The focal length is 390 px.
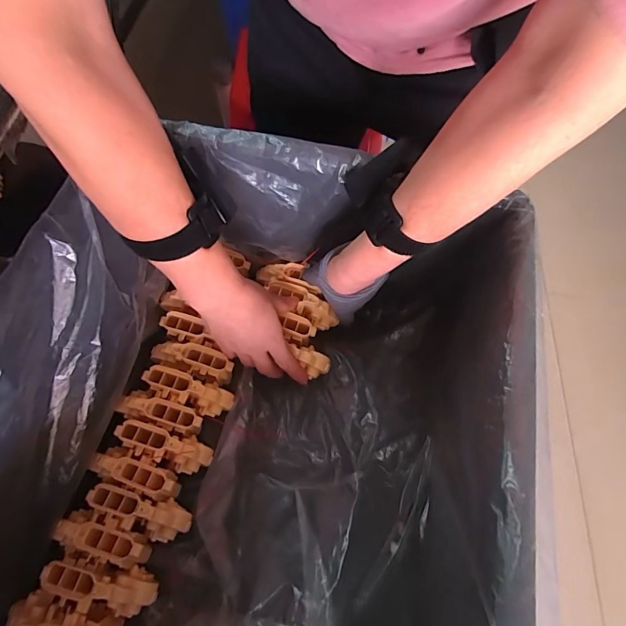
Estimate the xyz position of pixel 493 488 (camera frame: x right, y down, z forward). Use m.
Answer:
(0.119, 0.115, 0.255)

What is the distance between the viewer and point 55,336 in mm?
355

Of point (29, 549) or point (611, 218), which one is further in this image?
point (611, 218)

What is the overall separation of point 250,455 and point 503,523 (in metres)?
0.304

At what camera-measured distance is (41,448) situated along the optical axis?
1.184ft

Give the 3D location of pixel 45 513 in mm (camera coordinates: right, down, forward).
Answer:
(-259, 195, 376)

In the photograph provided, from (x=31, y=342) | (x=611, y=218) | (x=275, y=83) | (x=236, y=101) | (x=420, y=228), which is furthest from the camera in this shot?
(x=611, y=218)

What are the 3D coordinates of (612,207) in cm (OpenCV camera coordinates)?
(101.5, -35.8, 131.4)

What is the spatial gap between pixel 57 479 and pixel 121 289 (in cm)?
19.4

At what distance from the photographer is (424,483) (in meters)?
0.386

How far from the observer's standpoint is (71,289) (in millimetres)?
353

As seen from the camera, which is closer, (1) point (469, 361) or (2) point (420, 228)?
(2) point (420, 228)

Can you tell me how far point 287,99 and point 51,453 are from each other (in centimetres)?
47.5

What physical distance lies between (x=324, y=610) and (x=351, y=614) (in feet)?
0.101

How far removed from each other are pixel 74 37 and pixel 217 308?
0.210 metres

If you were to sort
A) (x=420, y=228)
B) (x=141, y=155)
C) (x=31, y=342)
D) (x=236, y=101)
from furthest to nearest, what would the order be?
(x=236, y=101)
(x=31, y=342)
(x=420, y=228)
(x=141, y=155)

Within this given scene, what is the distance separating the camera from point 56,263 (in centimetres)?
33.8

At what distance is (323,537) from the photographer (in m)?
0.418

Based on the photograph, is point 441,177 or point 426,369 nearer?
point 441,177

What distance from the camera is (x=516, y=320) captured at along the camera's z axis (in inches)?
11.62

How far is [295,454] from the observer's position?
463mm

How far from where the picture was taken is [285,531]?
17.28 inches

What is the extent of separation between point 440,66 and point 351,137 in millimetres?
117
